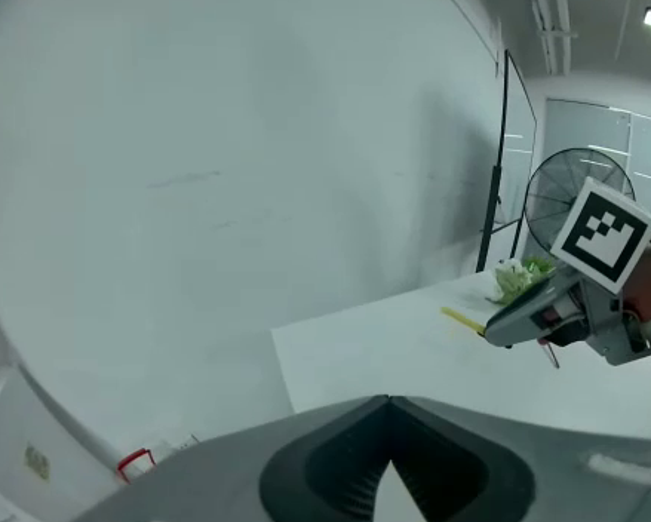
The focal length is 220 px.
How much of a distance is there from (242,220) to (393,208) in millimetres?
585

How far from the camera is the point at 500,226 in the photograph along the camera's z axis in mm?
912

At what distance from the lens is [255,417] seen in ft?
2.28

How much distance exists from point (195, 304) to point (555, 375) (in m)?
0.78

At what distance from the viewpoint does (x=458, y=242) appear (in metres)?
1.36

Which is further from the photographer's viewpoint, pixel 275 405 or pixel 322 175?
pixel 275 405

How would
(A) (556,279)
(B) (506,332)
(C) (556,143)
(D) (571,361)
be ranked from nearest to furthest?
1. (A) (556,279)
2. (B) (506,332)
3. (D) (571,361)
4. (C) (556,143)

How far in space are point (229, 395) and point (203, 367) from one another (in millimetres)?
139

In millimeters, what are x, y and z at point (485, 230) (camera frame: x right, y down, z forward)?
(731, -161, 864)

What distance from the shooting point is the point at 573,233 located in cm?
9.7

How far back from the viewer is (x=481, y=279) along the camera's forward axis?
0.59m

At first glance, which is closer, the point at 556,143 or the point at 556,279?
the point at 556,279

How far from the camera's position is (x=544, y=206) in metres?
1.00

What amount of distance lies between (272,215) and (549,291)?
59.6cm

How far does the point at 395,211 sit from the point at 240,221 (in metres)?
0.60

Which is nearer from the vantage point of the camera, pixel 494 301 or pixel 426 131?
pixel 494 301

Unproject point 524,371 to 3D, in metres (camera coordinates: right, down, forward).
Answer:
(0.327, 0.186, 0.251)

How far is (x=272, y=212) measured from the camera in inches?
23.72

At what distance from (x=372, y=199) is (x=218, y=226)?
51.9 centimetres

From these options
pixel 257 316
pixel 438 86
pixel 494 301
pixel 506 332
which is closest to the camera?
pixel 506 332

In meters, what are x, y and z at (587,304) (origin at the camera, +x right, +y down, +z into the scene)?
(0.186, 0.027, 0.089)

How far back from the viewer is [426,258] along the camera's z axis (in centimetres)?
114.4

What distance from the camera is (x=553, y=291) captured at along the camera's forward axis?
11.8 centimetres
